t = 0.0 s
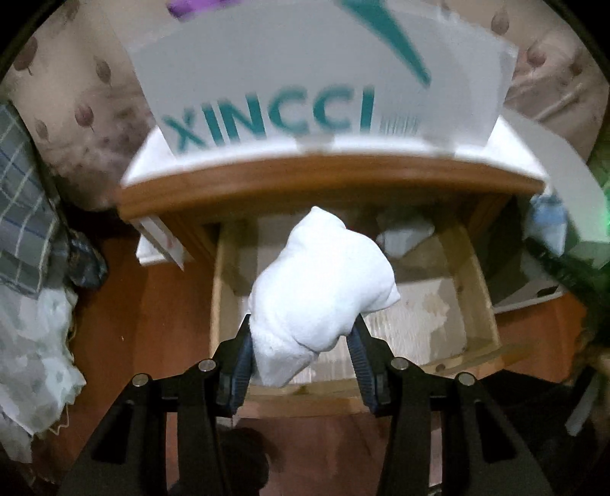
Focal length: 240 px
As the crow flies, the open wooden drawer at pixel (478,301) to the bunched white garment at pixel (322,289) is 285 mm.
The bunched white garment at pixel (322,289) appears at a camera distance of 103 mm.
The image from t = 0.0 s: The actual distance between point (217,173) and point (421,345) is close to 330 mm.
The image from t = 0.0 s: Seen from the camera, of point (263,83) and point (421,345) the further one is point (421,345).
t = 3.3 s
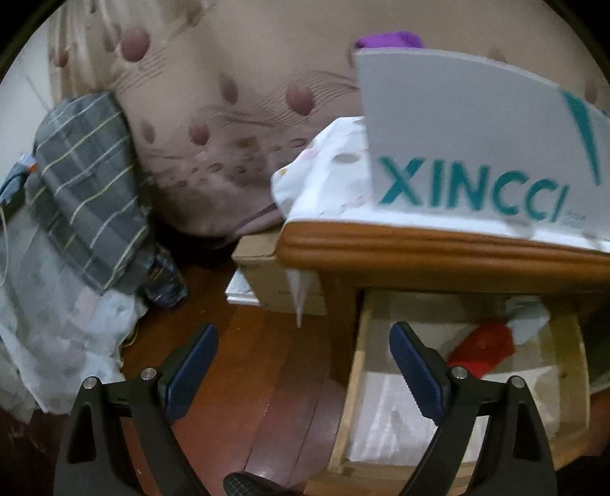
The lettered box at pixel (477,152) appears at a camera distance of 106 mm.
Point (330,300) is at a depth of 254 mm.
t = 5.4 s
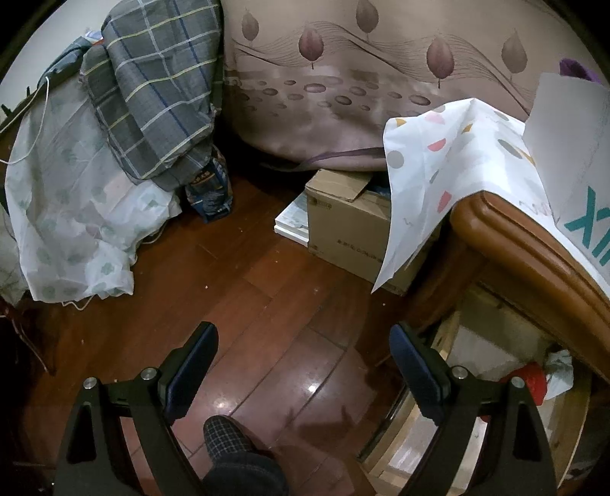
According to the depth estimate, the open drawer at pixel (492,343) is 249 mm from the camera.
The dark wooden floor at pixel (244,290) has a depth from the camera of 628 mm.
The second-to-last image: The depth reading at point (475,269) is 129 mm.
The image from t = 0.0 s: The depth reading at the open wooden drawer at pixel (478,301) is 259 mm.
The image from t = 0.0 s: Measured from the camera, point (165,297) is 638 mm away.
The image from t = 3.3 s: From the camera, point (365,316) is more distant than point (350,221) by 114 mm.
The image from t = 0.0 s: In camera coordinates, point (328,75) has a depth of 119 mm.
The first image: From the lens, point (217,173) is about 164 mm away.
